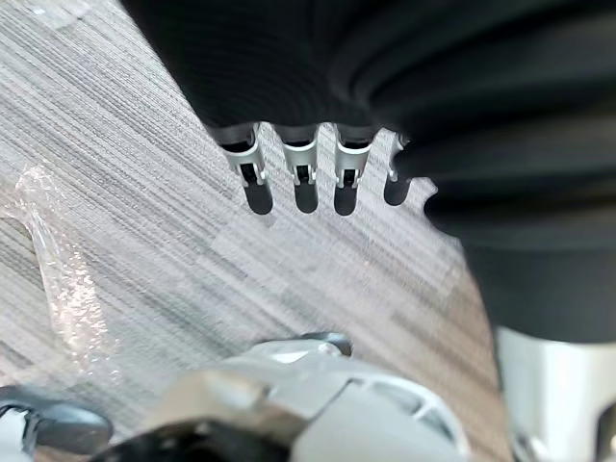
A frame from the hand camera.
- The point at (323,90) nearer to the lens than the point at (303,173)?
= Yes
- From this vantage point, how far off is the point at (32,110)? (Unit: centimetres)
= 45.6
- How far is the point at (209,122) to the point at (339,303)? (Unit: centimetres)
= 50.1
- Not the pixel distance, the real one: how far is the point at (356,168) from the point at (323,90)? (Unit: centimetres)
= 8.9
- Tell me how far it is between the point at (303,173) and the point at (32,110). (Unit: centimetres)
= 55.7
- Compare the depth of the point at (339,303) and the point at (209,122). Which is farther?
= point at (339,303)
